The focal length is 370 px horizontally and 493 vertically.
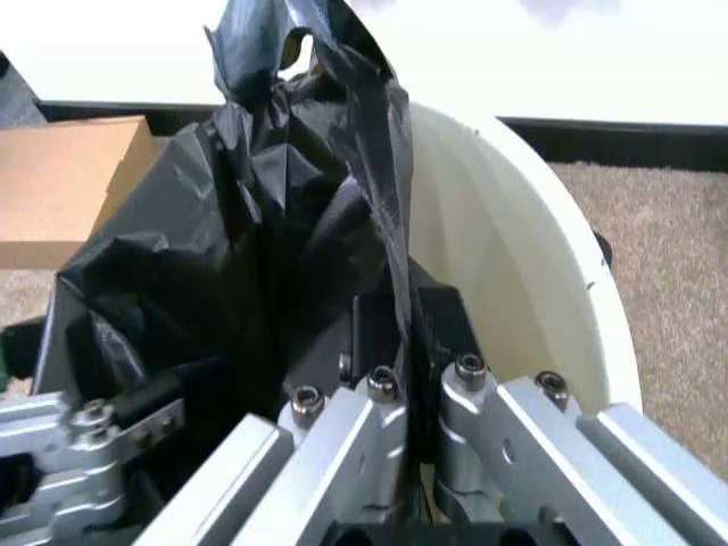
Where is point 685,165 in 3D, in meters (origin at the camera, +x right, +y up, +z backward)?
(0.403, 0.103, -0.450)

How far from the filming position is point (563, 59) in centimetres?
40.8

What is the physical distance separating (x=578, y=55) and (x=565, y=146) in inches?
3.67

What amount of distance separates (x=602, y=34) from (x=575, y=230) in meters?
0.332

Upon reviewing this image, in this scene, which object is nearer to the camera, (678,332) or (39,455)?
(39,455)

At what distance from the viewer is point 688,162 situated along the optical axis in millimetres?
447

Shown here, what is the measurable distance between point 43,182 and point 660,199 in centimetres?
85.8

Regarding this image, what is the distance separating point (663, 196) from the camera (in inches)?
17.61

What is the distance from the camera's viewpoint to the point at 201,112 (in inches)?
23.22

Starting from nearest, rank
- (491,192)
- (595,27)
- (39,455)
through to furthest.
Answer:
1. (39,455)
2. (491,192)
3. (595,27)

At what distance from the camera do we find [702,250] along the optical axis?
0.414m

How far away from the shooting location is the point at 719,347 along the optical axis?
0.371 metres

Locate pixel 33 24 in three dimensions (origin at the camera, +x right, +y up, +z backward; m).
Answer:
(-0.499, 0.290, -0.563)

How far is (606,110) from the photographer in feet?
1.422

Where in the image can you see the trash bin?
[512, 261]

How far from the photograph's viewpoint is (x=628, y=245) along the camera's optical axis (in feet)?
1.411

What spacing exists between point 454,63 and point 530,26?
8.5cm

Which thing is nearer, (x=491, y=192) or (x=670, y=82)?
(x=491, y=192)
